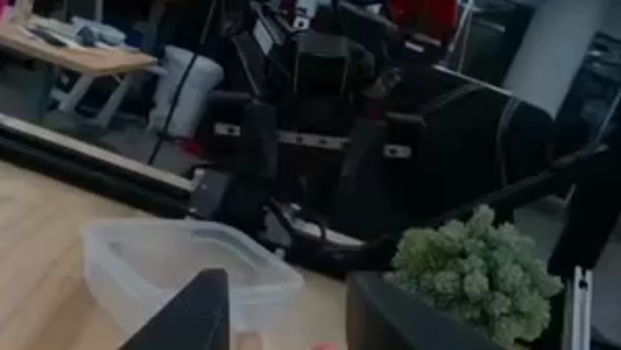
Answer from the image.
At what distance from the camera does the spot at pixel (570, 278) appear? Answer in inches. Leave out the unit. 31.0
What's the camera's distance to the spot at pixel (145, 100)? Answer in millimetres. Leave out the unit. 4047
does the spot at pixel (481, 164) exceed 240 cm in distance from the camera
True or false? False
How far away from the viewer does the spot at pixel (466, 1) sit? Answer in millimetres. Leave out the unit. 5393
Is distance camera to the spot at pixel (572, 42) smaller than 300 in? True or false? True
